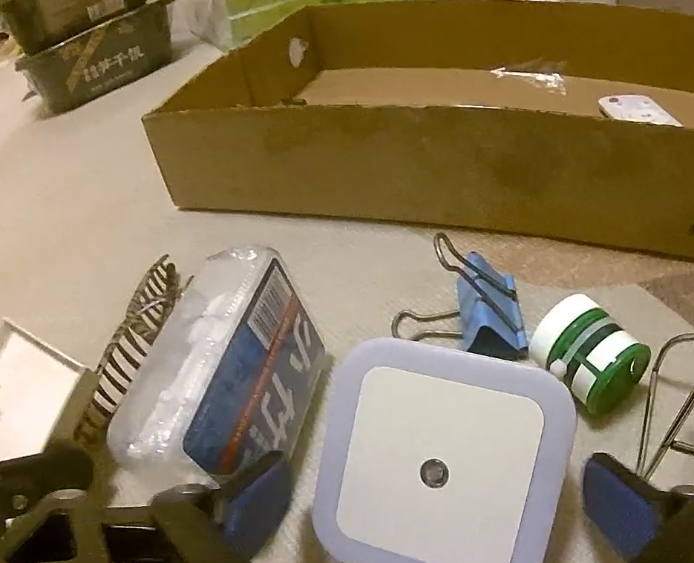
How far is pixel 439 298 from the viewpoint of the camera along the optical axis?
23.4 cm

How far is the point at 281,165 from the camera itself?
27.6 cm

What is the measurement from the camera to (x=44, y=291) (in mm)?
304

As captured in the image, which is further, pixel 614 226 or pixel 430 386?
pixel 614 226

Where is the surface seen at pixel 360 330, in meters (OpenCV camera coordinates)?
(0.005, 0.020, 0.229)

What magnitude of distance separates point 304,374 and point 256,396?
0.102 feet

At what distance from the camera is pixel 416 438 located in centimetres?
13.7

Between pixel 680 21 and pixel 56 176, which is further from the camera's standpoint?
pixel 56 176

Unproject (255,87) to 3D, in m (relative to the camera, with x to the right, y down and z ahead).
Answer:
(-0.069, -0.140, 0.382)

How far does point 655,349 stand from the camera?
0.191 m

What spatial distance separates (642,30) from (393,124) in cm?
24.3

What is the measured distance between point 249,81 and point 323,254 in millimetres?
174

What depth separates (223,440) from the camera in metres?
0.150

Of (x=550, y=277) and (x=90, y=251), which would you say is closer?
(x=550, y=277)

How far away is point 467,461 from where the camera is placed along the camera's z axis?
130mm

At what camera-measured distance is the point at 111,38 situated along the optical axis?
55.4cm

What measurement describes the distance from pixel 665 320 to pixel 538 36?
0.265 m
